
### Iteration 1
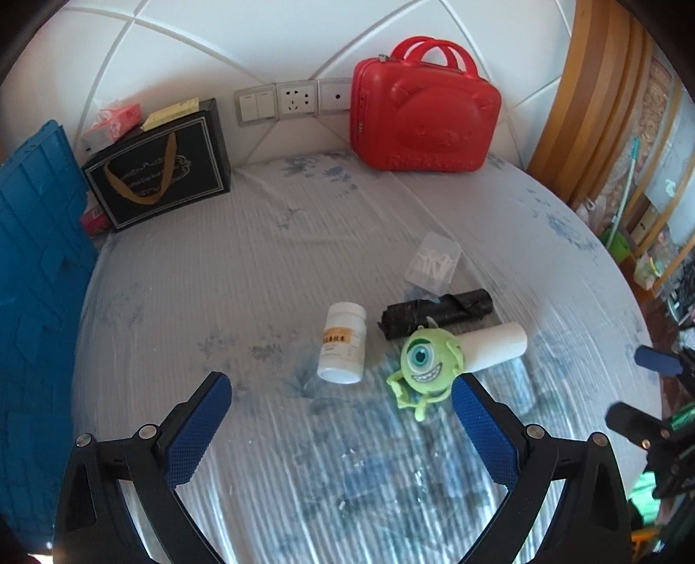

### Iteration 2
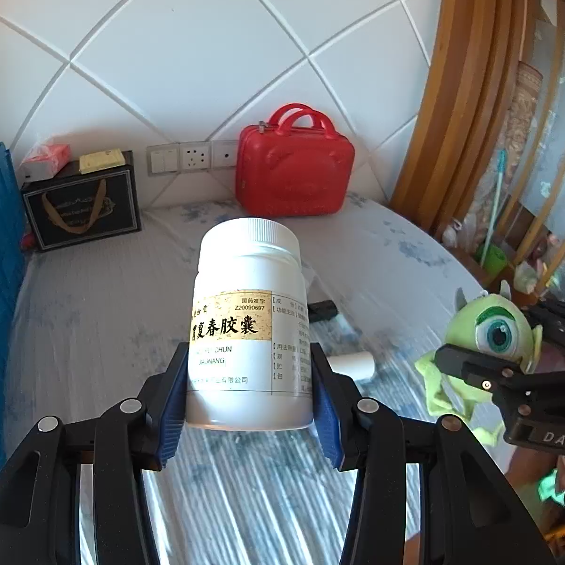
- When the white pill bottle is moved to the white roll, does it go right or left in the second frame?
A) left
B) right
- B
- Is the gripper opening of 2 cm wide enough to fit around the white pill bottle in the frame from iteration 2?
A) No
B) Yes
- A
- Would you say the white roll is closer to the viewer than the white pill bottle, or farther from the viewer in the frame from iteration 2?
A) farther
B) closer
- A
